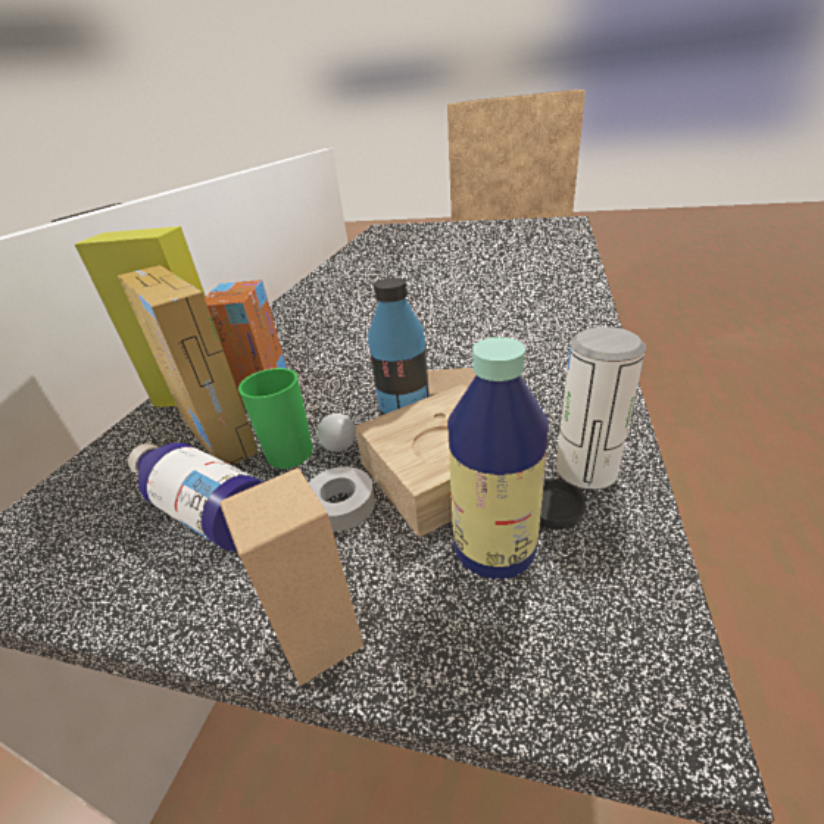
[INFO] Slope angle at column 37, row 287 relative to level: 90°
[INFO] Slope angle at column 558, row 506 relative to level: 0°
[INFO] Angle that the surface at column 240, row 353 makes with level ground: 90°
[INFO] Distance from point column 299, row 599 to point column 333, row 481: 171 millimeters
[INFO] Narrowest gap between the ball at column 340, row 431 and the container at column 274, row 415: 8 millimeters
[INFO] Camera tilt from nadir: 56°
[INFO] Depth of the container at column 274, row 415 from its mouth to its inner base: 81 millimeters
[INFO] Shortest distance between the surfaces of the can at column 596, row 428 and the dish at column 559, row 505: 5 millimeters
